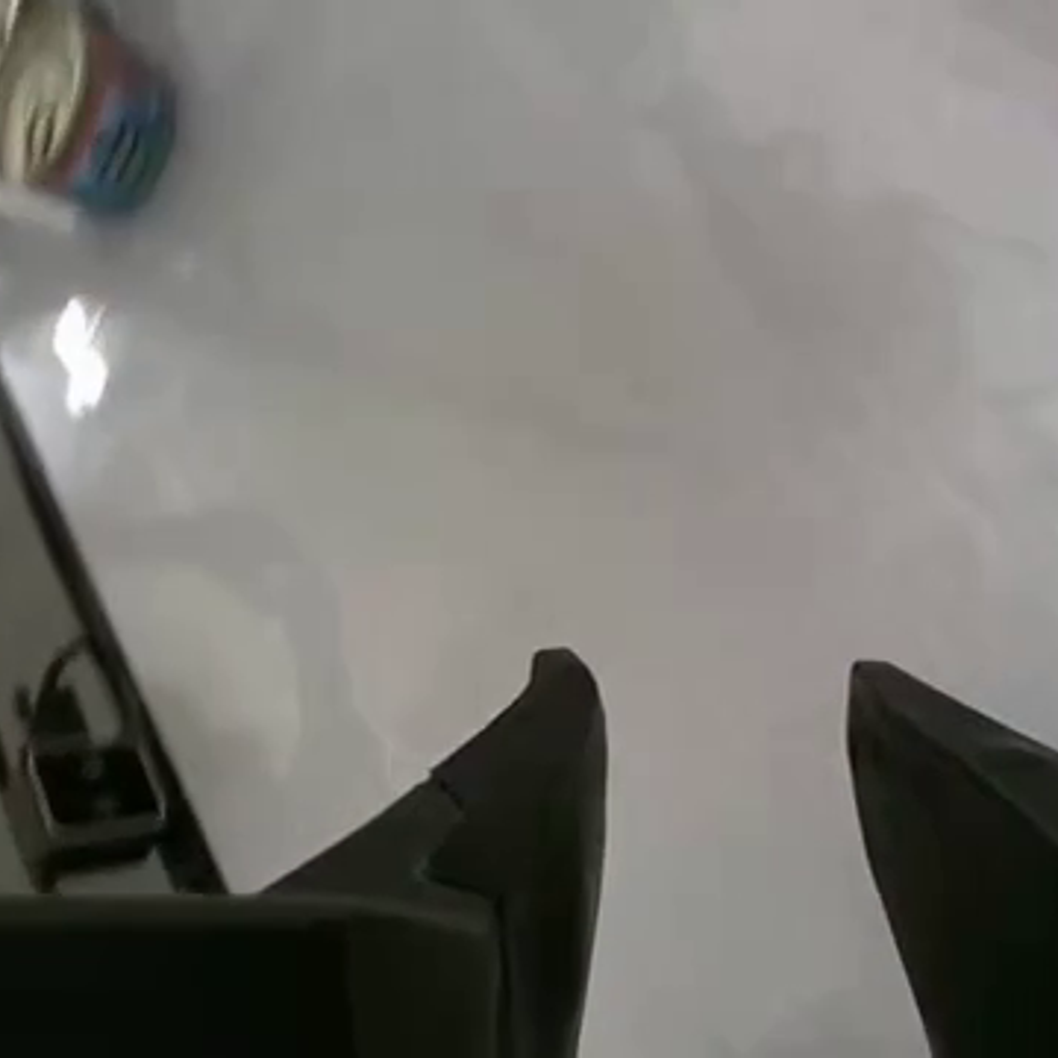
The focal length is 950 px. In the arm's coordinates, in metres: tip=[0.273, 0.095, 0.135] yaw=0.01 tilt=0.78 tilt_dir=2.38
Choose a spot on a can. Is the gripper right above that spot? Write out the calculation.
Can: pixel (86, 101)
Going straight down, the gripper lands at: (1028, 690)
Gap right in the image ~ -0.353 m
Gap up in the image ~ 0.247 m
Image right, in the arm's axes = (cos(yaw), sin(yaw)) = (cos(0.01), sin(0.01)) = (1.000, 0.010)
Image up, in the arm's axes = (-sin(yaw), cos(yaw)) = (-0.010, 1.000)
Move = gap right * image right + gap up * image up = -0.353 * (1.000, 0.010) + 0.247 * (-0.010, 1.000) = (-0.355, 0.243) m
New position = tip + move = (0.273, 0.095) + (-0.355, 0.243) = (-0.082, 0.338) m
Length of the move = sqrt((-0.355)**2 + 0.243**2) = 0.430 m
Lined up (within 0.02 m)? 0.430 >= 0.02, so no
